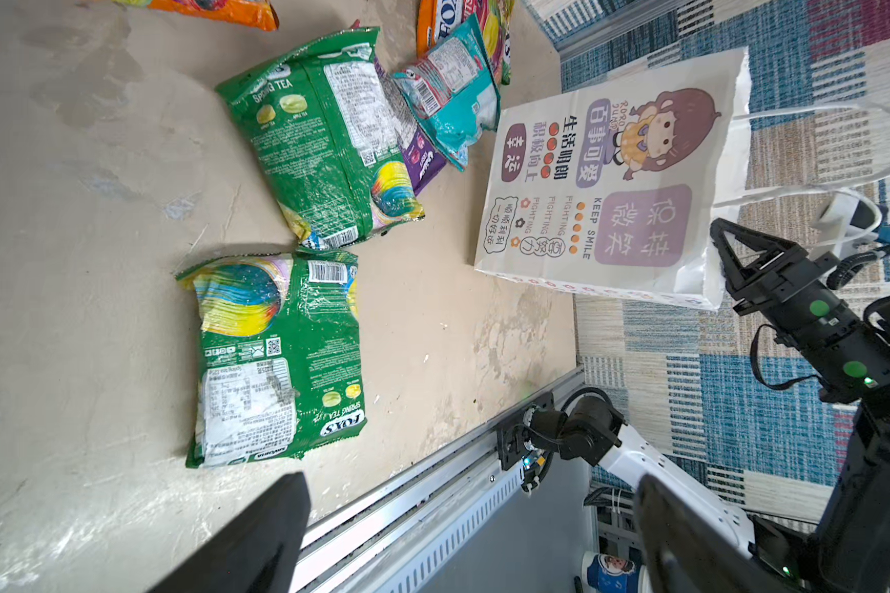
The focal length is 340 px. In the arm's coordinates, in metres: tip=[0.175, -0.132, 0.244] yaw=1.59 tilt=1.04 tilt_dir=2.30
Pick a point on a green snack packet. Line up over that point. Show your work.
Green snack packet: pixel (281, 398)
Going straight down, the gripper lands at: (207, 412)
Gap right in the image ≈ 0.044 m
Gap up in the image ≈ 0.003 m
Image right, in the arm's axes = (cos(yaw), sin(yaw)) = (cos(1.59), sin(1.59)) = (-0.019, 1.000)
Image up, in the arm's axes = (-sin(yaw), cos(yaw)) = (-1.000, -0.019)
Move = gap right * image right + gap up * image up = 0.044 * (-0.019, 1.000) + 0.003 * (-1.000, -0.019) = (-0.004, 0.044) m
New position = tip + move = (0.175, -0.132) + (-0.004, 0.044) = (0.171, -0.088) m
Distance to move = sqrt((-0.004)^2 + 0.044^2) = 0.044 m
Lined up before the move (within 0.02 m)? 0.044 >= 0.02, so no
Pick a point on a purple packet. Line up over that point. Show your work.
Purple packet: pixel (425, 161)
Going straight down, the gripper lands at: (207, 412)
Gap right in the image ≈ 0.189 m
Gap up in the image ≈ 0.236 m
Image right, in the arm's axes = (cos(yaw), sin(yaw)) = (cos(1.59), sin(1.59)) = (-0.019, 1.000)
Image up, in the arm's axes = (-sin(yaw), cos(yaw)) = (-1.000, -0.019)
Move = gap right * image right + gap up * image up = 0.189 * (-0.019, 1.000) + 0.236 * (-1.000, -0.019) = (-0.240, 0.185) m
New position = tip + move = (0.175, -0.132) + (-0.240, 0.185) = (-0.065, 0.053) m
Distance to move = sqrt((-0.240)^2 + 0.185^2) = 0.303 m
Lined up before the move (within 0.02 m)? 0.303 >= 0.02, so no
